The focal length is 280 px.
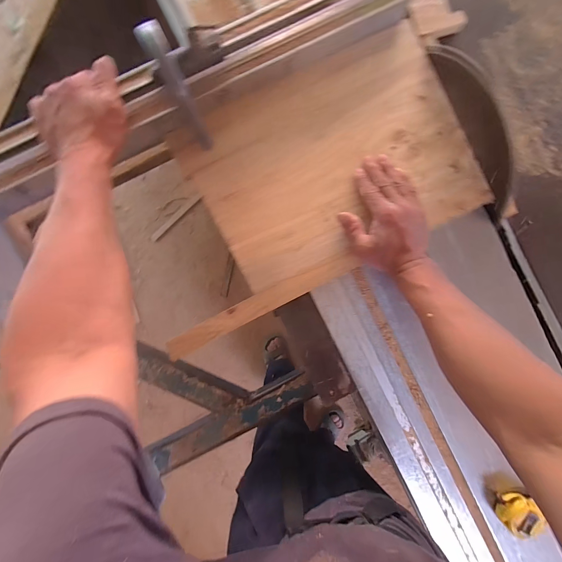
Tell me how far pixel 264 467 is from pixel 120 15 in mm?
1266

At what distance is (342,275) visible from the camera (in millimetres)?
433

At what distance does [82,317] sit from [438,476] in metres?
0.541

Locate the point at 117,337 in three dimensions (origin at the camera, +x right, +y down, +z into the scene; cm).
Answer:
(-14.2, 4.9, 24.5)

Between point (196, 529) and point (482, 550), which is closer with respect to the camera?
point (482, 550)

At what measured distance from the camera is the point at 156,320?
1243 millimetres

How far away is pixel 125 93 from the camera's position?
349mm

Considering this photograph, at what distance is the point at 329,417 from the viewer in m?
1.266

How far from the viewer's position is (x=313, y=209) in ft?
1.365

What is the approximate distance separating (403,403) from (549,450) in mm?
212

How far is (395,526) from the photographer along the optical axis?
0.365m

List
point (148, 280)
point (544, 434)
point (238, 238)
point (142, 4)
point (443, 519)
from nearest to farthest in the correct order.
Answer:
1. point (544, 434)
2. point (238, 238)
3. point (443, 519)
4. point (142, 4)
5. point (148, 280)

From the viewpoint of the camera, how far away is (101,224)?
11.14 inches

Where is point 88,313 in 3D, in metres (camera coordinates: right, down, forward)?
(-0.160, 0.027, 0.234)

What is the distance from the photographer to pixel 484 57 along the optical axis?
0.444 metres

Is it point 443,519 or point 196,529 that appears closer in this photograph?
point 443,519

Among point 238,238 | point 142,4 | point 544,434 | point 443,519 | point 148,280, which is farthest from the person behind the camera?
point 148,280

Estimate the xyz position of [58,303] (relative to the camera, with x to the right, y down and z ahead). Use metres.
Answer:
(-0.177, 0.018, 0.224)

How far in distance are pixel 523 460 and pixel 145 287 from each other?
1.299 m

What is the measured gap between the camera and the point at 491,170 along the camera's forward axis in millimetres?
415

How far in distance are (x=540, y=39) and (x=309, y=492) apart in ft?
2.738

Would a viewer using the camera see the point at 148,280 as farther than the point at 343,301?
Yes

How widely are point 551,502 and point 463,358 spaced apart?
0.410ft
